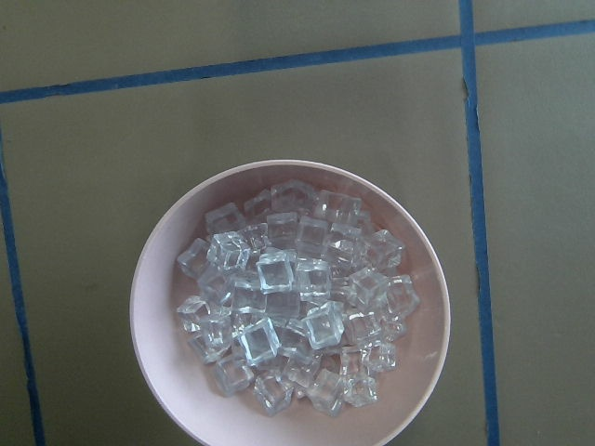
- closer: point (343, 367) or point (94, 295): point (343, 367)
- point (468, 326) distance from lens (inches): 14.1
- point (505, 17) distance from lens (inches): 13.2
